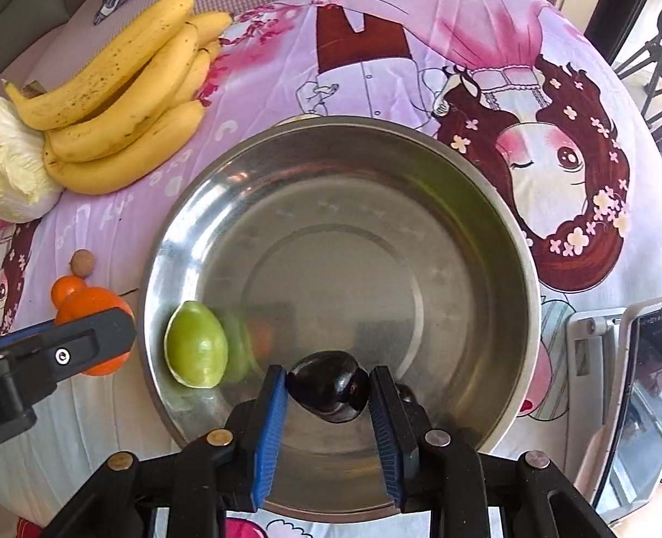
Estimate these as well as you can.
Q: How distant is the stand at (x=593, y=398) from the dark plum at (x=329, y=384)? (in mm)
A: 180 mm
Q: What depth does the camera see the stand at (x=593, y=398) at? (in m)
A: 0.153 m
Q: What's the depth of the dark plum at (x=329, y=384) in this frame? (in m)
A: 0.105 m
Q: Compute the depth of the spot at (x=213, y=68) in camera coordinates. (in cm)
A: 27.5 cm
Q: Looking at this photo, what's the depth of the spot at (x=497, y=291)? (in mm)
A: 173 mm
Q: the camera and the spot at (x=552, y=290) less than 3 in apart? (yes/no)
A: no
